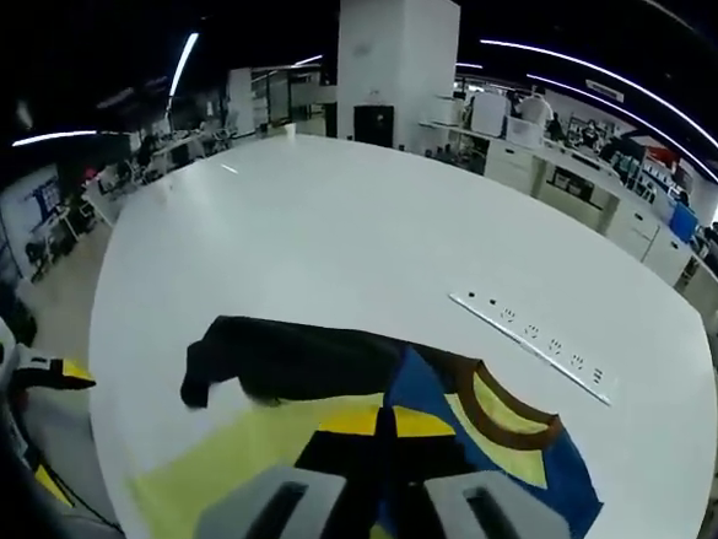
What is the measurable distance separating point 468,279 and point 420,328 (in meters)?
0.13

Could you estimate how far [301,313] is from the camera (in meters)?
0.33

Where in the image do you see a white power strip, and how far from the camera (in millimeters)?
[534, 333], 285 millimeters

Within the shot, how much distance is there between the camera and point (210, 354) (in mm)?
262

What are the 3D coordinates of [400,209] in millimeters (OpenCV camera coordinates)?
(89, -132, 549)

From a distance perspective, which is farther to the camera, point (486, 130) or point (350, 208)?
point (486, 130)

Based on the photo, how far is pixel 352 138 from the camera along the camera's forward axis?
8.631ft

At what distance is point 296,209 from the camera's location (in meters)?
0.57

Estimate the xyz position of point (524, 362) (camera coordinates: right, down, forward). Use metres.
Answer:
(0.201, 0.113, 0.254)

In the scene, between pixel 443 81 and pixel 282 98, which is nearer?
pixel 443 81

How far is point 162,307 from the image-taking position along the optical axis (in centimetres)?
34.4

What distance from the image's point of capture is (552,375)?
9.18 inches

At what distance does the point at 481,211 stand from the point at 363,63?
2.59m

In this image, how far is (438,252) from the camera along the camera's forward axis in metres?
0.42

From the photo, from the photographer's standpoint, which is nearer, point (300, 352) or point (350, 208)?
point (300, 352)

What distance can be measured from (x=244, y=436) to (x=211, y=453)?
0.05 meters

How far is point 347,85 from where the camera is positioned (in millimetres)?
2376

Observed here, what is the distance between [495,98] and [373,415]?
2309 mm
